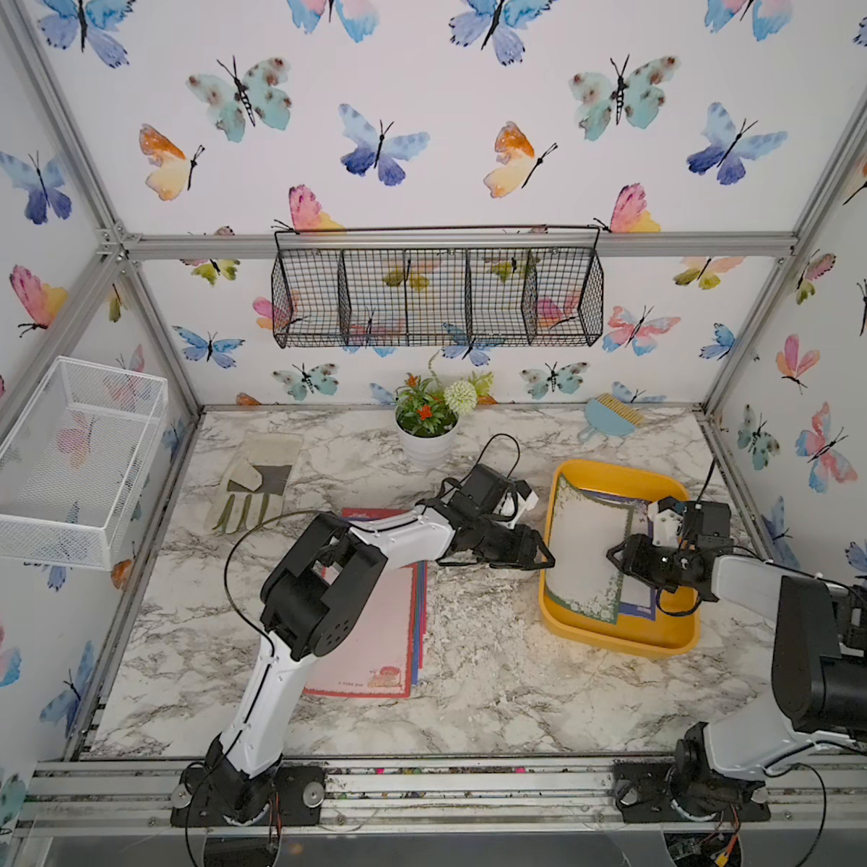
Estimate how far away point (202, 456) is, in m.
1.157
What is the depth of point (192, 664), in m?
0.875
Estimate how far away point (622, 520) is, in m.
1.024
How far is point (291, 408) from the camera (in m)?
1.256
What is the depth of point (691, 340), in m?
1.142
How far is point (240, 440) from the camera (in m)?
1.174
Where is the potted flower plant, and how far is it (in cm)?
(428, 412), 101.7 cm
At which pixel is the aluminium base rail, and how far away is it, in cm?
(113, 793), 76.4 cm
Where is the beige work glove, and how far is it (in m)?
(249, 495), 1.073 m
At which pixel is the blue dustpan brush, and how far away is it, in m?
(606, 417), 1.218 m
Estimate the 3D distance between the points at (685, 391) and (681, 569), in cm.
64.8
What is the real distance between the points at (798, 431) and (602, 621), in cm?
50.1
